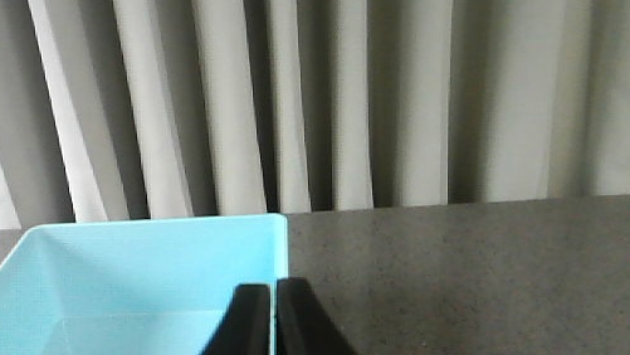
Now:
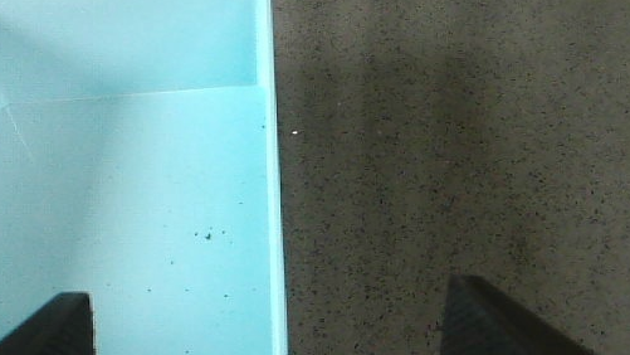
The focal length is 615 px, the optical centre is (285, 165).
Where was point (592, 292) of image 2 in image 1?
out of view
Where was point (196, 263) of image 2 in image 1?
out of view
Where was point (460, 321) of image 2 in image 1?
on the gripper
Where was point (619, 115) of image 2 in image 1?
[578, 348]
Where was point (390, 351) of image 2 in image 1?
out of view
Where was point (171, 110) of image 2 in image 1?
[200, 327]
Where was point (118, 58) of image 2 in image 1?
[161, 282]
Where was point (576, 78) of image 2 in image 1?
[541, 315]
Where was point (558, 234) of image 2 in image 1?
out of view
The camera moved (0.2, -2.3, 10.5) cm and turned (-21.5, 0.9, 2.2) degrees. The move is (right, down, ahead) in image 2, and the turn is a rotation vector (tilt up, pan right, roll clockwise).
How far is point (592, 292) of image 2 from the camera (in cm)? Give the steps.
In image 1: out of view, so can't triangulate
Depth by eye ≈ 34.6 cm
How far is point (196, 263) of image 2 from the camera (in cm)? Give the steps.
In image 1: out of view, so can't triangulate
Depth by eye ≈ 37.9 cm
